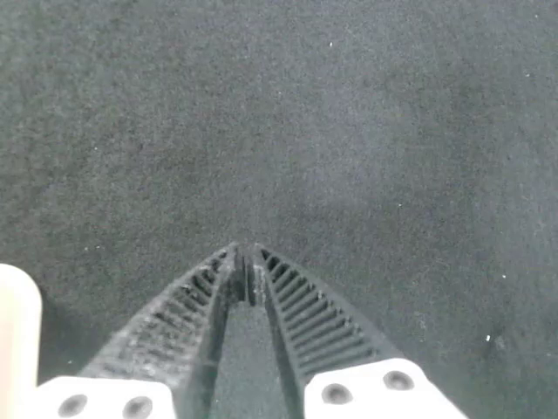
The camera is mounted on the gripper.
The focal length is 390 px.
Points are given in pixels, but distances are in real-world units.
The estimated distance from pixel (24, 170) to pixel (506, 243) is 23.3 cm.
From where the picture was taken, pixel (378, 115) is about 20.3 cm away.
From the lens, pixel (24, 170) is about 17.2 cm away.
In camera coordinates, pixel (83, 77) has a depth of 18.3 cm.
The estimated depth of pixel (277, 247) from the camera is 18.2 cm.
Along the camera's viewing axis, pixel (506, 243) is 20.5 cm out.
